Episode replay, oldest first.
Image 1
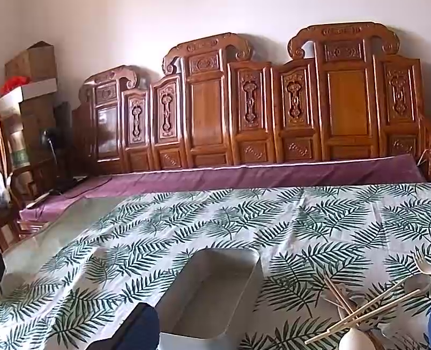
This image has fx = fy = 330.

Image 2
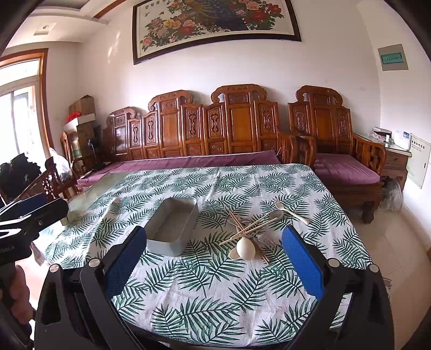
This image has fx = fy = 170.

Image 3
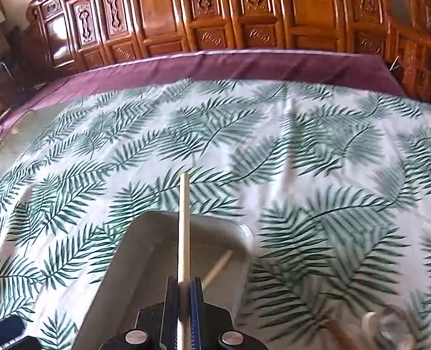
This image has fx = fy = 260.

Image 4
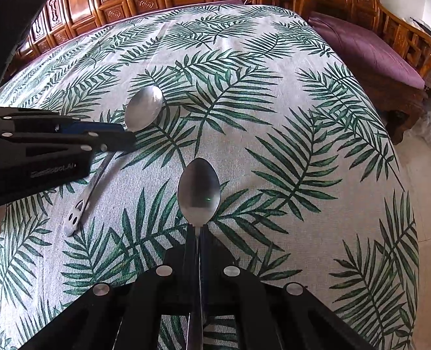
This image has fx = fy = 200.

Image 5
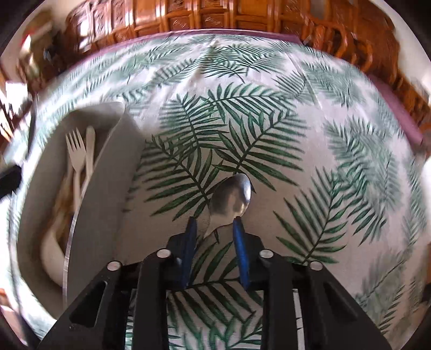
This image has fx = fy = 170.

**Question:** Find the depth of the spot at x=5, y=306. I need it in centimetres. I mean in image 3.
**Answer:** ~24 cm.

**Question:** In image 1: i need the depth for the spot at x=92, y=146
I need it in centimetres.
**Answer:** ~210 cm.

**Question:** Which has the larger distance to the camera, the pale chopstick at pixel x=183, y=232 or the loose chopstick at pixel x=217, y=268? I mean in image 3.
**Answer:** The loose chopstick.

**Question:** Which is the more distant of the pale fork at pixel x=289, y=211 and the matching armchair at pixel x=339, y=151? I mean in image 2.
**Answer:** The matching armchair.

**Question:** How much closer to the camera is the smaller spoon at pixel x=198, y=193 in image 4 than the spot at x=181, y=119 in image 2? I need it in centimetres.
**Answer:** 142 cm.

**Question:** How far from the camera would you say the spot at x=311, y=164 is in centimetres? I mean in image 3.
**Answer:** ~35 cm.

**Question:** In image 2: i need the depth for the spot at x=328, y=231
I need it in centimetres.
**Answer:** ~39 cm.

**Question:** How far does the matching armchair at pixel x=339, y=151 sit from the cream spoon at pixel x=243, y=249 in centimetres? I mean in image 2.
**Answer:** ~152 cm.

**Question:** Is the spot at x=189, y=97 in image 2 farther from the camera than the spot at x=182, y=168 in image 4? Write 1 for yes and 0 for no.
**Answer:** 1

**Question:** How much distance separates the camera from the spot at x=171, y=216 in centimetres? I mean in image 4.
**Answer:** ~14 cm.

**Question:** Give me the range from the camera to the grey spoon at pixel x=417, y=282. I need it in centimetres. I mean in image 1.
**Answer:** ~41 cm.

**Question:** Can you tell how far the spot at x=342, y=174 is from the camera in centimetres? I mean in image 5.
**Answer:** ~14 cm.

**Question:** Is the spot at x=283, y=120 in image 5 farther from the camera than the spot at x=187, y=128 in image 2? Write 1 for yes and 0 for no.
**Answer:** 0

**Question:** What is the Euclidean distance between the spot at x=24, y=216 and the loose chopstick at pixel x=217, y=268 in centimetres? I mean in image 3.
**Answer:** ~35 cm.

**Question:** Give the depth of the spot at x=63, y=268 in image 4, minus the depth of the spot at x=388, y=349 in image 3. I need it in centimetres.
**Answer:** -5 cm.

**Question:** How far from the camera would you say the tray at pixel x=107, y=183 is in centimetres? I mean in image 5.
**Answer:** ~11 cm.

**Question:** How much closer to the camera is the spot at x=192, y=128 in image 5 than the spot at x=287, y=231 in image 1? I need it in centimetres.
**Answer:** 51 cm.

